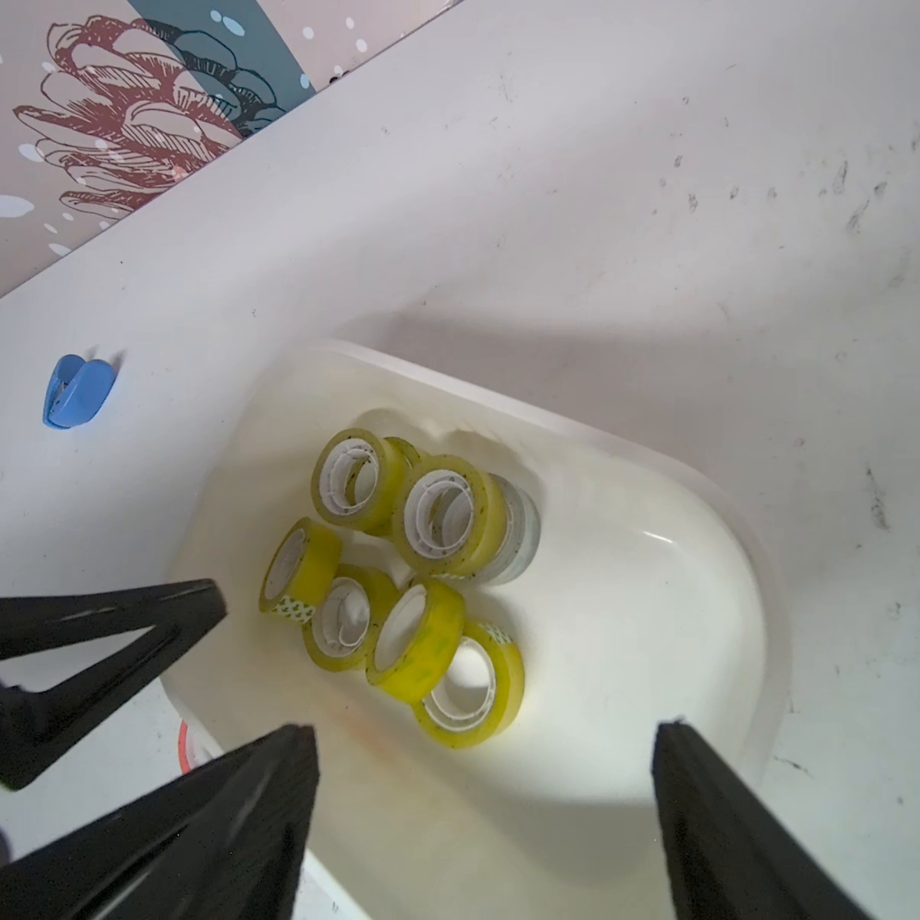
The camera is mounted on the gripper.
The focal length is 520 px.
The arm's lateral step to align the jaws with the roll seen at (301,570) is 8.7 cm to the left.
The scene depth at the roll seen at (301,570) is 24.8 cm.
